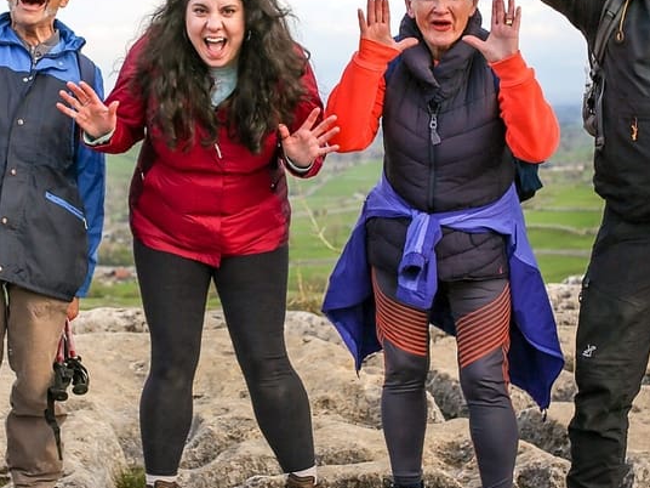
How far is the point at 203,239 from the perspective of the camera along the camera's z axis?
257 inches

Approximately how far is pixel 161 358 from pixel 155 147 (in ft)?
4.58

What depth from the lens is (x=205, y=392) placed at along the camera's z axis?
463 inches

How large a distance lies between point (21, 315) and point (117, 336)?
7.17 metres

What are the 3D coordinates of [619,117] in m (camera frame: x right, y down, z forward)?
(1.84, -0.80, 6.57)

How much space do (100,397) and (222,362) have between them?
1.69 m

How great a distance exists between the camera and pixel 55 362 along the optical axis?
702 centimetres

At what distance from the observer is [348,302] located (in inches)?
289

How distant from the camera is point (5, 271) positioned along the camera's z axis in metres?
6.50

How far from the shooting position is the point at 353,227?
738 centimetres

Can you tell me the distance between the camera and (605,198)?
6.76 meters

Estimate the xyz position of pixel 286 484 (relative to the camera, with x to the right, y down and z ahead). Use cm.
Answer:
(-29, 177, 764)

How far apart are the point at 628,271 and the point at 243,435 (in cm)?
477

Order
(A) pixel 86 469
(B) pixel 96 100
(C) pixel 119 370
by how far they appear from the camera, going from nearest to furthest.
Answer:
(B) pixel 96 100, (A) pixel 86 469, (C) pixel 119 370

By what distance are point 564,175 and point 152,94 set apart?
152 feet

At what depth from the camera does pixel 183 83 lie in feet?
21.0

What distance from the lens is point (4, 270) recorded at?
21.3ft

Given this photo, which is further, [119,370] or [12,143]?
[119,370]

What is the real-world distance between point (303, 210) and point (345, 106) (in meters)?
8.84

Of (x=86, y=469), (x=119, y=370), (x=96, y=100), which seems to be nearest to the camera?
(x=96, y=100)

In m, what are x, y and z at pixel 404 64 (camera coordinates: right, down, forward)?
(0.52, -1.18, 6.73)
